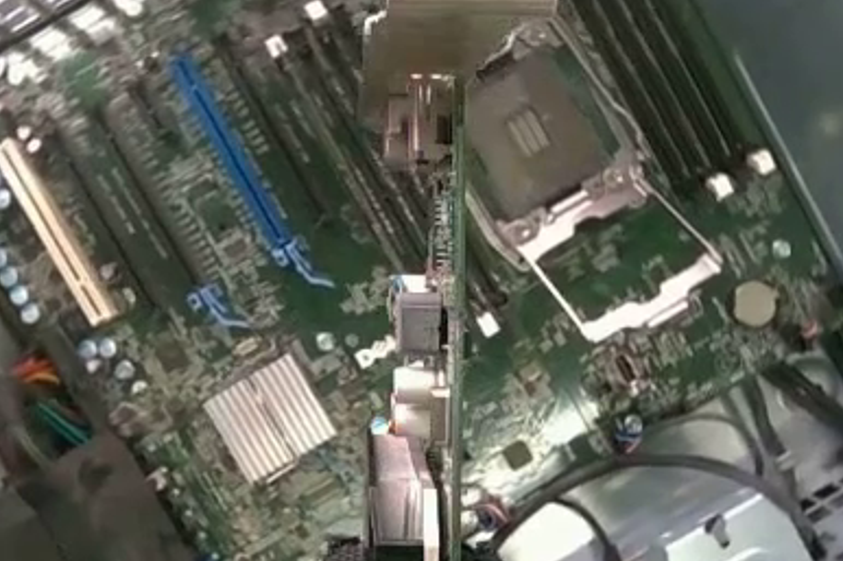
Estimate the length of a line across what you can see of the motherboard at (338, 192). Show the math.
Real size ≈ 31.7 cm
Edges: (36, 340), (701, 16)
Size in the image = √((701 − 36)² + (340 − 16)²) = 740 px
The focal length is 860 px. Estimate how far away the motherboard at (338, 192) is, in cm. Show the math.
Depth = focal length × real size / size in the image = 860 × 31.7 / 740 = 36.8 cm
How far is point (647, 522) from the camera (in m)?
0.40
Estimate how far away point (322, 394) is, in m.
0.38
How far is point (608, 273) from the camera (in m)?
0.38
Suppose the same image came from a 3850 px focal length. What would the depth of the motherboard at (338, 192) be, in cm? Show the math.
Depth = focal length × real size / size in the image = 3850 × 31.7 / 740 = 164.9 cm
